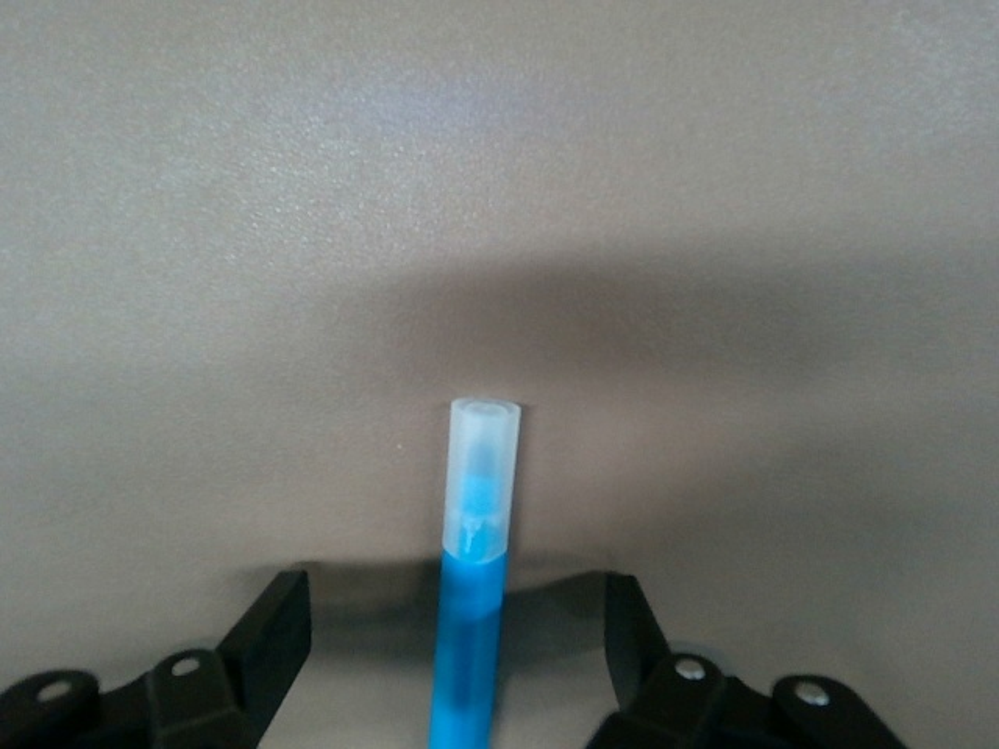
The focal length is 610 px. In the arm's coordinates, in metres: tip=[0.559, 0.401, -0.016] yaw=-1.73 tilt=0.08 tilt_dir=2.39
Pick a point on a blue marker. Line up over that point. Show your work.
Blue marker: pixel (472, 610)
Spot straight below the gripper: (463, 596)
Error right in the picture ≈ 0.005 m
Error up in the picture ≈ 0.008 m (measured parallel to the ground, though from here the point appears below the landing spot)
Picture right, in the arm's axes = (cos(yaw), sin(yaw)) = (cos(-1.73), sin(-1.73)) = (-0.159, -0.987)
Picture up, in the arm's axes = (-sin(yaw), cos(yaw)) = (0.987, -0.159)
Move = error right × picture right + error up × picture up = 0.005 × (-0.159, -0.987) + 0.008 × (0.987, -0.159) = (0.007, -0.006) m
Goal = tip + move = (0.559, 0.401) + (0.007, -0.006) = (0.566, 0.395) m
Length of the move = √(0.007² + (-0.006)²) = 0.009 m
Lined up before moving (within 0.02 m)? 0.009 < 0.02, so yes
